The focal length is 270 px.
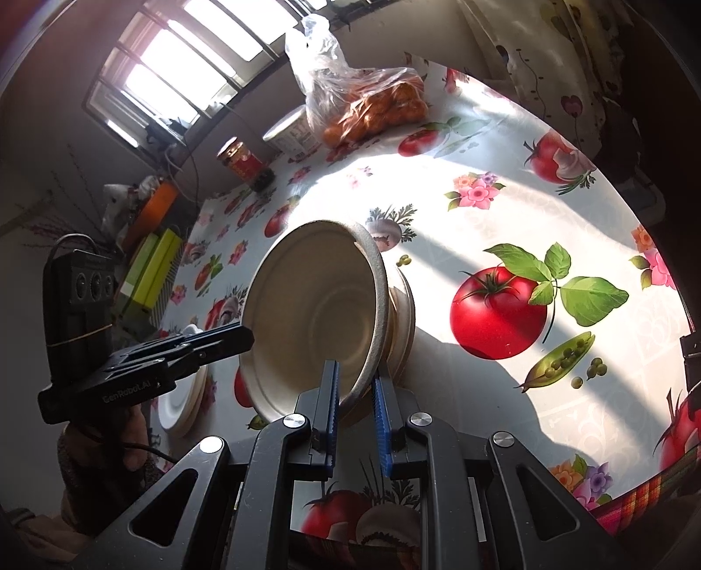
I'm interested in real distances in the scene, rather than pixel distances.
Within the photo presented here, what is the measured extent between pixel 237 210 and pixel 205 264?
15.8 centimetres

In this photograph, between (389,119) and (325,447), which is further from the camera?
(389,119)

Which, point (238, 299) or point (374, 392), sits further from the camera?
point (238, 299)

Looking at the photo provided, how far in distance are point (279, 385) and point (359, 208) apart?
21.8cm

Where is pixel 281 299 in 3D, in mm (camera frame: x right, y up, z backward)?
(-51, -1, -197)

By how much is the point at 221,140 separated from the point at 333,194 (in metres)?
0.58

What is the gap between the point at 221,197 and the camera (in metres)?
0.74

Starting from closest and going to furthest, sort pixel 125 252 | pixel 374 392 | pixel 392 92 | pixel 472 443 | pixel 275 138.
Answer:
pixel 472 443
pixel 374 392
pixel 392 92
pixel 275 138
pixel 125 252

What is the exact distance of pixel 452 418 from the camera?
0.15m

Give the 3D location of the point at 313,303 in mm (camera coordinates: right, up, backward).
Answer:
(-27, -4, -195)

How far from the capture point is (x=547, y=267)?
5.89 inches

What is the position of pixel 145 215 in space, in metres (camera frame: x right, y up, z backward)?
(-0.661, 0.267, -0.655)

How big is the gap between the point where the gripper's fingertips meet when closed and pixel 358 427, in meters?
0.08

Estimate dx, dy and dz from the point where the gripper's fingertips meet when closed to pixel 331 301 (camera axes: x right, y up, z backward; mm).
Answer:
(-14, 34, -59)

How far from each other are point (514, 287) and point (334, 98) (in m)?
0.42

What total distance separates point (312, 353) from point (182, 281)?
55.8cm

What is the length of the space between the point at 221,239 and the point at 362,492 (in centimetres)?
58.4

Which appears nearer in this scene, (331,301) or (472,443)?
(472,443)

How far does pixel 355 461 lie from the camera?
0.17 m

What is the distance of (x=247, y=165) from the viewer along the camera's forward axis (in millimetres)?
507

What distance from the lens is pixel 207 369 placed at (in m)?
0.34

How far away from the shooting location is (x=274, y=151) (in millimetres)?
694

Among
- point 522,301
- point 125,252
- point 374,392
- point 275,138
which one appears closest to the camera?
point 374,392

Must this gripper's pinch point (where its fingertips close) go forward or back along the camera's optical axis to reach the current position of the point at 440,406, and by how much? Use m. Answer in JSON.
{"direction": "forward", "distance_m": 0.025}

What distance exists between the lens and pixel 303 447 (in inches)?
2.83

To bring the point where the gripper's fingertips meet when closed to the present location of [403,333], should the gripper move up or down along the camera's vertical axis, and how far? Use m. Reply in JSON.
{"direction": "up", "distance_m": 0.019}

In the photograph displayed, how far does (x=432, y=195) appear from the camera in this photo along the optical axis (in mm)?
245
